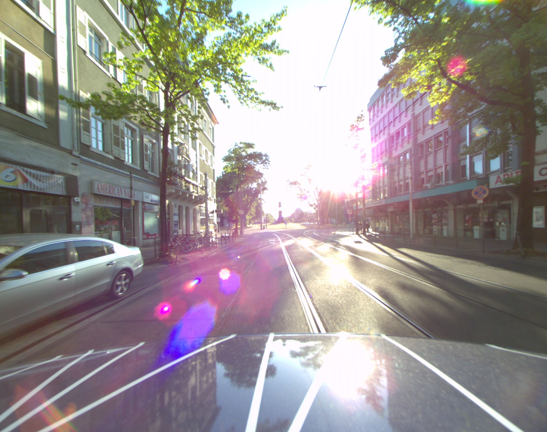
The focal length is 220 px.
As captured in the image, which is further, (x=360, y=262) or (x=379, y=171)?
(x=379, y=171)

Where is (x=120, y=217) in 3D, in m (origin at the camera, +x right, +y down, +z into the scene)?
(-8.84, 0.12, 12.43)

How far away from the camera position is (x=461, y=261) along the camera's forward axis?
7.53 meters

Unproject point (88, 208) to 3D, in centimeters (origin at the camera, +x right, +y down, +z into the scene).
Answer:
(-860, -35, 1003)

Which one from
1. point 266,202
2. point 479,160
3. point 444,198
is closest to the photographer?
point 479,160

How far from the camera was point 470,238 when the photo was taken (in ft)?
46.3

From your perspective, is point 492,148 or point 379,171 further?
point 379,171

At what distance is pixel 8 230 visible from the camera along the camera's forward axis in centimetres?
872

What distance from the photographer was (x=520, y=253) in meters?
8.62

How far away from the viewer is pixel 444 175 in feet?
62.5

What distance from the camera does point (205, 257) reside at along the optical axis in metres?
11.1

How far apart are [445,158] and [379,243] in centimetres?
1168

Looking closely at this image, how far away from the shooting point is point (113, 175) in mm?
11666

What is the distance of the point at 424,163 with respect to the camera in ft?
71.6

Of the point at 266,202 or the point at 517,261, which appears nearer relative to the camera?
the point at 517,261

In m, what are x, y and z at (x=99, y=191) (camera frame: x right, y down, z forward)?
(-8.43, -1.15, 10.51)

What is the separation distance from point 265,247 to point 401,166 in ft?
68.1

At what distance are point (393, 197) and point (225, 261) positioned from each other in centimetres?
1936

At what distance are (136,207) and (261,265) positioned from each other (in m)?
9.93

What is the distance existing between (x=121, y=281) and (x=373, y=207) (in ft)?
91.4

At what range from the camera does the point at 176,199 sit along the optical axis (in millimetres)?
18982

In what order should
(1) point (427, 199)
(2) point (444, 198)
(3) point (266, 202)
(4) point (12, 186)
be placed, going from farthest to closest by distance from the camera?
1. (3) point (266, 202)
2. (1) point (427, 199)
3. (2) point (444, 198)
4. (4) point (12, 186)

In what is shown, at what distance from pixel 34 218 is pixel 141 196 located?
18.0 ft
